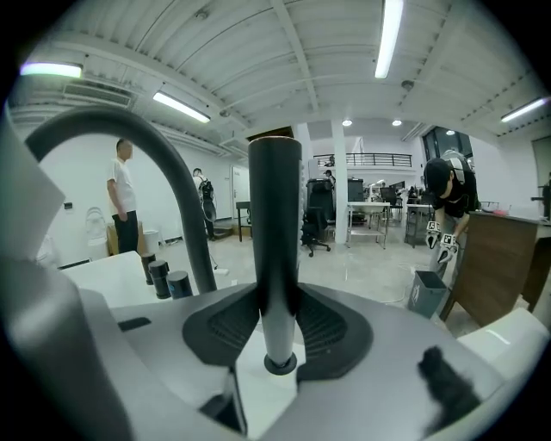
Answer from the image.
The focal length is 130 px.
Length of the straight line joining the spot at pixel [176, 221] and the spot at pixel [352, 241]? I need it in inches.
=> Around 166.3 inches.
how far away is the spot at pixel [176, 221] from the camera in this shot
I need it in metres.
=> Depth: 2.864 metres.
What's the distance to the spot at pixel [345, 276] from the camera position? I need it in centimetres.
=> The spot at pixel [345, 276] sits about 132.6 centimetres away.
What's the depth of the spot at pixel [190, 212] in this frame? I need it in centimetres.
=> Looks like 11.4 centimetres.
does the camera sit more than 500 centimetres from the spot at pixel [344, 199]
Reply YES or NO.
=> NO
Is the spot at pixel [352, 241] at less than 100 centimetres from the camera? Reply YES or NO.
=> NO
